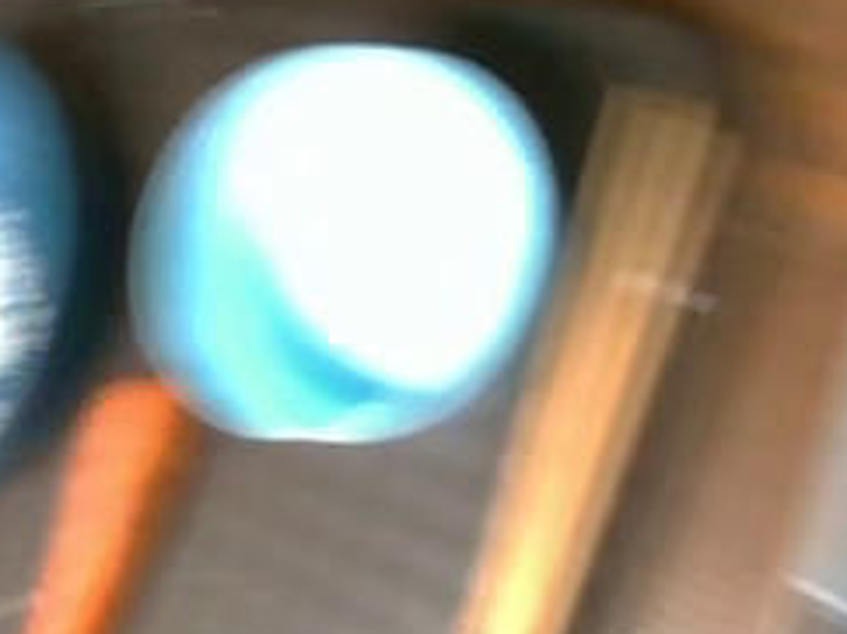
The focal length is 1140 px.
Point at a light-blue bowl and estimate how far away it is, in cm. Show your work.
Location: (344, 243)
Edges: (343, 47), (343, 439)
Size in the image = 439 - 47 = 392 px
Actual size ~ 11.7 cm
Depth = focal length * actual size / size in the image = 1140 * 11.7 / 392 = 34.0 cm
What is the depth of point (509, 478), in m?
0.343
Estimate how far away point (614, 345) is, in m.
0.332
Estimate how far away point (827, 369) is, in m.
0.303
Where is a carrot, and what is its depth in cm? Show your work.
Location: (134, 429)
Edges: (49, 539), (134, 573)
Size in the image = sqrt((134 - 49)**2 + (573 - 539)**2) = 92 px
Actual size ~ 3.3 cm
Depth = focal length * actual size / size in the image = 1140 * 3.3 / 92 = 40.9 cm
